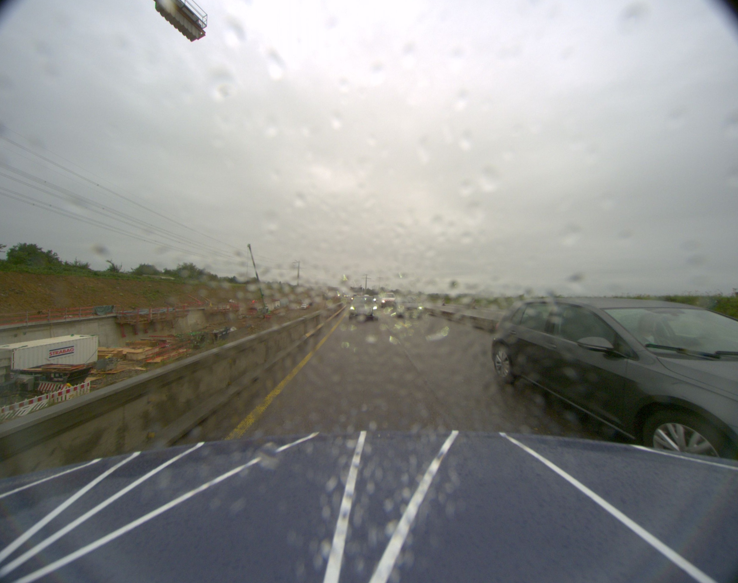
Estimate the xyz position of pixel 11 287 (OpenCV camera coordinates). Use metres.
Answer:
(-41.80, -0.41, 30.97)

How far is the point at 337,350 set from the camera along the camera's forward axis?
8247mm

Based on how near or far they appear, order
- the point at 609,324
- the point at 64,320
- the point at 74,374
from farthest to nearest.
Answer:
the point at 64,320, the point at 74,374, the point at 609,324

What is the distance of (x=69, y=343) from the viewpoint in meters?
22.9

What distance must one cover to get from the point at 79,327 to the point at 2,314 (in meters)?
5.69

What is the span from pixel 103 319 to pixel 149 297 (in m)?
15.2

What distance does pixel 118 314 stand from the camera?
35444mm

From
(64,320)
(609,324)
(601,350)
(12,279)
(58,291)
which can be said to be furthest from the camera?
(58,291)

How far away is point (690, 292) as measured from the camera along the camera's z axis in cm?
2139

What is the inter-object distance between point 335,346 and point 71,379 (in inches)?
897

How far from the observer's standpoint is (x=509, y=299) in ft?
131

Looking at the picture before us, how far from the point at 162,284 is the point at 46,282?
21600 mm

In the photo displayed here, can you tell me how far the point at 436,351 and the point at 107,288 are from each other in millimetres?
56029

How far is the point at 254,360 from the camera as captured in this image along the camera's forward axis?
5.05m

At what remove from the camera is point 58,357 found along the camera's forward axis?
2217cm

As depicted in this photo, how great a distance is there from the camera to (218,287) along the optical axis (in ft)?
256

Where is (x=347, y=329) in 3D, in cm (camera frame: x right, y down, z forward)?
(-102, 184, 1302)

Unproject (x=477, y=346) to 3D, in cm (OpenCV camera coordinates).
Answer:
(345, 173, 868)

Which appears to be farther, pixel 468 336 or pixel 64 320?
pixel 64 320

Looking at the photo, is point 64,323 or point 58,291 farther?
point 58,291

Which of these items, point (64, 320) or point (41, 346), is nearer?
point (41, 346)

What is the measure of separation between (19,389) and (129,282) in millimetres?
39384

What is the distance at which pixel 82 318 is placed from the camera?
30.9 metres
